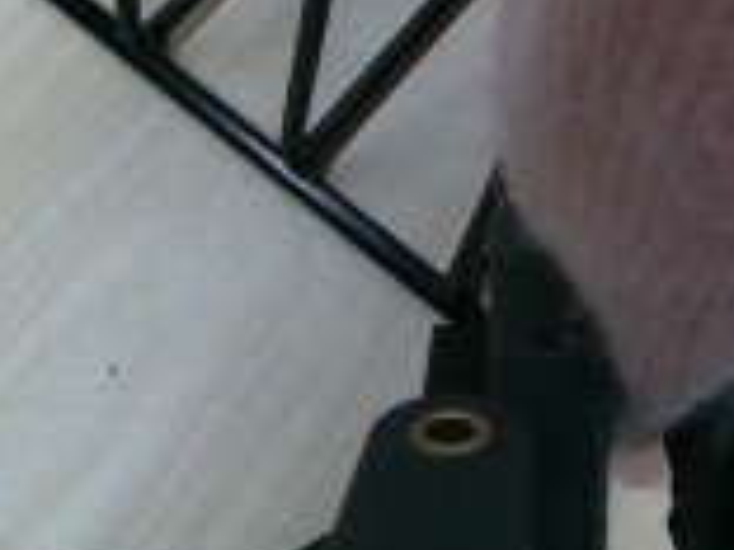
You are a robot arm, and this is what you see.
Q: Of the two, point (585, 542) and point (406, 345), which one is farther back?
(A) point (406, 345)
(B) point (585, 542)
A: A
Q: Checking: how far is point (712, 213) from point (228, 439)?
(A) 0.9in
(B) 1.9in
(C) 4.0in
A: C
Q: Estimate the camera's range to point (684, 39).
(A) 0.9in
(B) 1.3in
(C) 2.5in
(D) 1.8in
A: C
Q: What depth does the camera see point (284, 58) at?
(A) 6.5in
(B) 3.2in
(C) 13.4in
A: A
